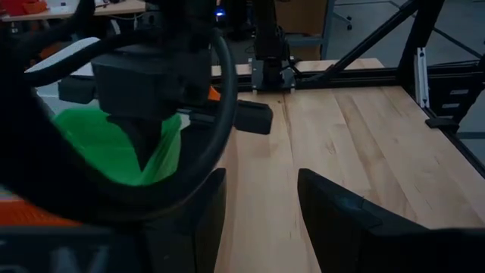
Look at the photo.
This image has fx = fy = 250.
What's the depth to the green basket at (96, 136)? [metres] -> 0.325 meters
You're trying to reach the green basket. Move left or right? -> left
